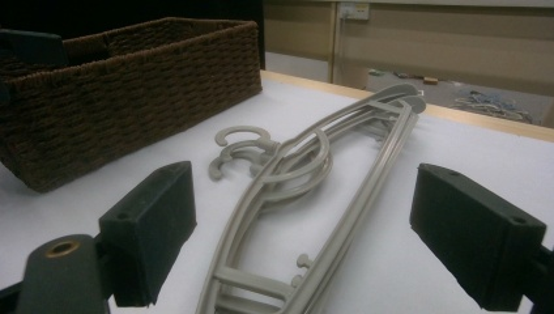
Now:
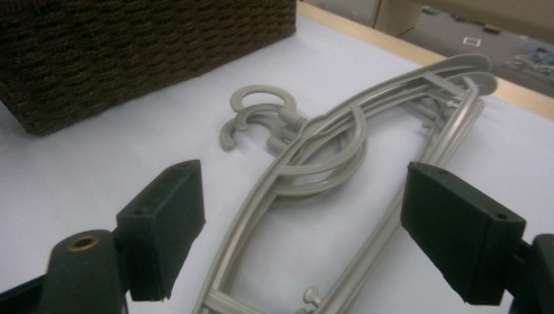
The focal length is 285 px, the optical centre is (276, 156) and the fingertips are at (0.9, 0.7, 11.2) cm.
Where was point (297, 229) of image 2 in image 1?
[285, 229]
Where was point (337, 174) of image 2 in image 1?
[313, 179]
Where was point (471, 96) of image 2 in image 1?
[406, 112]
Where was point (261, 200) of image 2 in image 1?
[251, 204]
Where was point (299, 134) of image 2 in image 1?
[276, 153]
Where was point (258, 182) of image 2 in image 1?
[246, 192]
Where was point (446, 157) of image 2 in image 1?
[393, 158]
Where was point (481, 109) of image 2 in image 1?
[415, 121]
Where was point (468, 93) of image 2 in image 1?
[403, 110]
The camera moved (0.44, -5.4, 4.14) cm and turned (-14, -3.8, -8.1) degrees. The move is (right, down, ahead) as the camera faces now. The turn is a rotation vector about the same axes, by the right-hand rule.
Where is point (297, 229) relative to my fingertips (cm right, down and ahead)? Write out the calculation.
Same point in image 1: (285, 229)
Lens distortion: small
With the camera's turn undone = (285, 229) rotated by (14, 3.8, 8.1) degrees = (298, 160)
Disparity in y = 160 − 229 = -69 px
Pixels from centre = 160 − 156 = 4 px
Depth = (focal length × move down − pixels from centre × move ahead) ÷ disparity = (285 × (-5.4) − 4 × 4.14) ÷ (-69) = (-1539 − 16.56) ÷ (-69) = -1555.56 ÷ (-69) = 22.5 cm
Right of the camera = (x − centre x) × depth ÷ focal length = (297 − 276) × 22.5 ÷ 285 = 1.7 cm
Down from the camera = (y − centre y) × depth ÷ focal length = (229 − 156) × 22.5 ÷ 285 = 5.8 cm
From the fingertips = (right, down, depth) − fingertips = (1.7, 5.8, 22.5) − (0.9, 0.7, 11.2) = (0.8, 5.1, 11.3) cm
Is that point where the fingertips would close? no
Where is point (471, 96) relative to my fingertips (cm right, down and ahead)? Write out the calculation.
Same point in image 1: (406, 112)
Lens distortion: small
With the camera's turn undone = (406, 112) rotated by (14, 3.8, 8.1) degrees = (450, 56)
Disparity in y = 56 − 96 = -40 px
Pixels from centre = 56 − 156 = -100 px
Depth = (focal length × move down − pixels from centre × move ahead) ÷ disparity = (285 × (-5.4) − (-100) × 4.14) ÷ (-40) = (-1539 − (-414)) ÷ (-40) = -1125 ÷ (-40) = 28.1 cm
Right of the camera ≈ 19.3 cm
Down from the camera ≈ -6.1 cm
From the fingertips = (right, down, depth) − fingertips = (19.3, -6.1, 28.1) − (0.9, 0.7, 11.2) = (18.4, -6.8, 16.9) cm
Is that point where the fingertips would close? no
